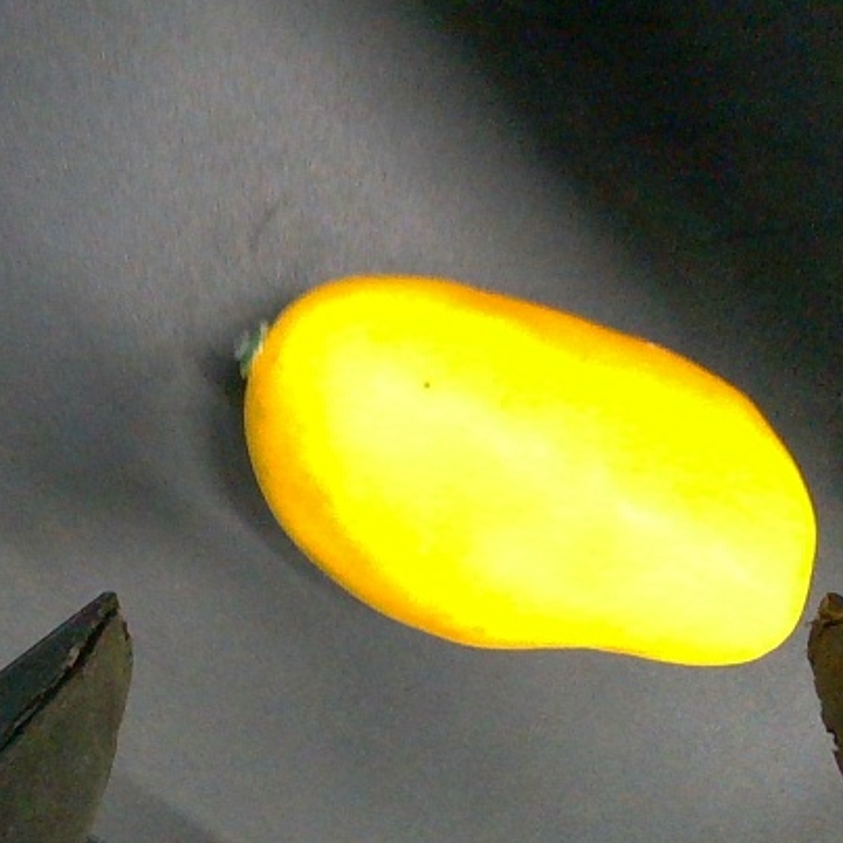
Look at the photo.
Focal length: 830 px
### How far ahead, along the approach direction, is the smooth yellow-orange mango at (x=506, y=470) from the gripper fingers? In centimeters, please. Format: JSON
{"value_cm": 2.8}

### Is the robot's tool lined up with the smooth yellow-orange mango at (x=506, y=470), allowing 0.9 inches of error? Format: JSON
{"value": true}

